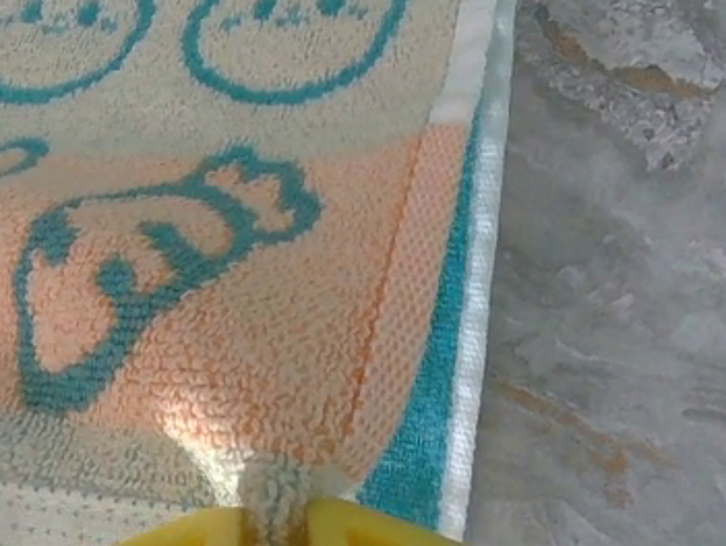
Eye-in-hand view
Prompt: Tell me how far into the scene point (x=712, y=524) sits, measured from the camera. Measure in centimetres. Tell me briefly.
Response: 17.3 cm.

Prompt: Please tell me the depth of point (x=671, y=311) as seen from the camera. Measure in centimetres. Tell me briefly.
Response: It's about 17.4 cm away.

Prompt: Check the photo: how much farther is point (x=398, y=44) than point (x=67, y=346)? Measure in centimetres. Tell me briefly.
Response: by 4.6 cm

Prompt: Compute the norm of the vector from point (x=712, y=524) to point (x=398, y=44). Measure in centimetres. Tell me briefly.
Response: Looks like 11.6 cm.

